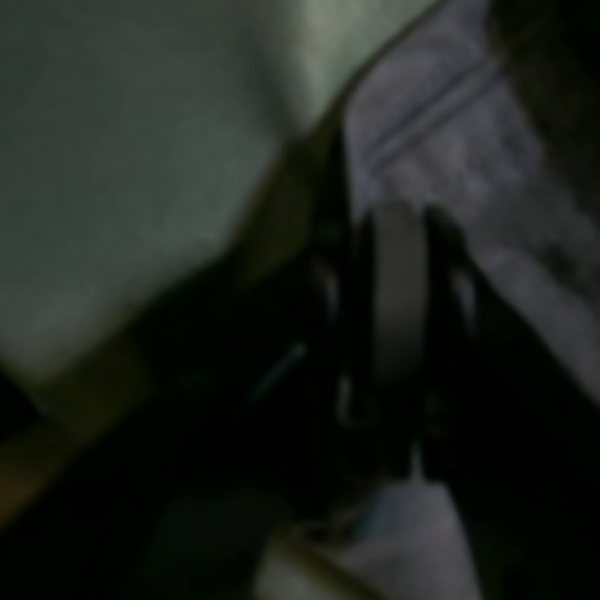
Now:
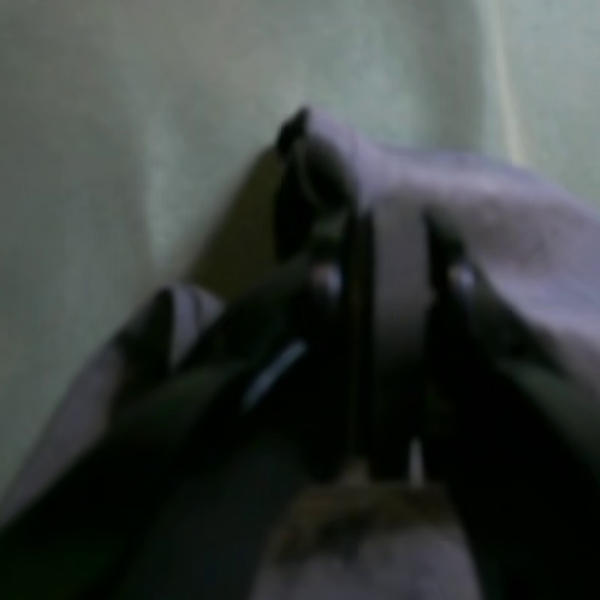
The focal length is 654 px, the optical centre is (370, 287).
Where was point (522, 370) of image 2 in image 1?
on the gripper
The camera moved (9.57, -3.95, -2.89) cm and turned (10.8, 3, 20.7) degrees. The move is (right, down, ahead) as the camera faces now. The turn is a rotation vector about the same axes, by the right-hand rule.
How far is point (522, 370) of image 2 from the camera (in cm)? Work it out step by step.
Same point in image 1: it moves with the camera, so can't triangulate
Estimated depth ≈ 8.0 cm
